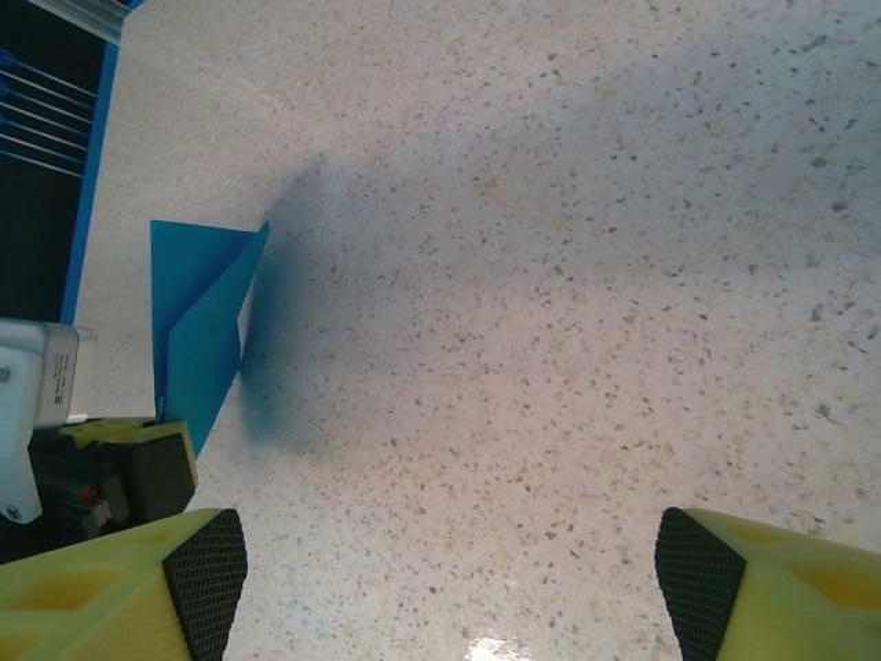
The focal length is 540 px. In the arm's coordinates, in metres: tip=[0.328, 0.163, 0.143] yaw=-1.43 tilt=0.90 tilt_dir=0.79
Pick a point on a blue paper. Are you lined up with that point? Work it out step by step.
Blue paper: pixel (203, 267)
Where the gripper would land, going straight down: (673, 490)
Error right in the picture ≈ -0.229 m
Error up in the picture ≈ 0.119 m
Picture right, in the arm's axes = (cos(yaw), sin(yaw)) = (cos(-1.43), sin(-1.43)) = (0.140, -0.990)
Picture up, in the arm's axes = (-sin(yaw), cos(yaw)) = (0.990, 0.140)
Move = error right × picture right + error up × picture up = -0.229 × (0.140, -0.990) + 0.119 × (0.990, 0.140) = (0.086, 0.243) m
New position = tip + move = (0.328, 0.163) + (0.086, 0.243) = (0.414, 0.406) m
Distance to move = √(0.086² + 0.243²) = 0.258 m
Lined up (within 0.02 m)? 0.258 ≥ 0.02, so no
